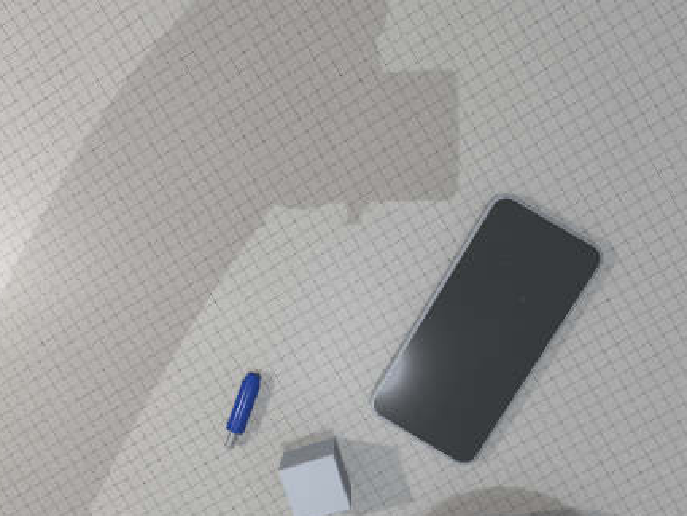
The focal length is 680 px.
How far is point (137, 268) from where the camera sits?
396 millimetres

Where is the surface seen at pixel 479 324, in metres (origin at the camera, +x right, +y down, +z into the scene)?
(0.076, 0.038, 0.387)

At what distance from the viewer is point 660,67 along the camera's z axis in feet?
1.274

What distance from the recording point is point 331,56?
390mm

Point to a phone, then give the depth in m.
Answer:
(485, 328), 0.387 m

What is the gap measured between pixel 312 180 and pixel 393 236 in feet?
0.186

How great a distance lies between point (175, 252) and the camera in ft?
1.298

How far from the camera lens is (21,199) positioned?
0.395 meters

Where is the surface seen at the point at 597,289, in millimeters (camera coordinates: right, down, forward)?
(143, 18, 394)

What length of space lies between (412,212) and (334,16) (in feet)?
0.389

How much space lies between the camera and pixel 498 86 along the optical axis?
39.0 centimetres

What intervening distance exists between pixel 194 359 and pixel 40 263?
0.361 ft

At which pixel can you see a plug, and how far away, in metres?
(242,408), 0.388 metres

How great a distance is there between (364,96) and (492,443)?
21.4 centimetres

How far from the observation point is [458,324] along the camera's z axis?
387 millimetres

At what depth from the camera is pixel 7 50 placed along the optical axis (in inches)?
15.42
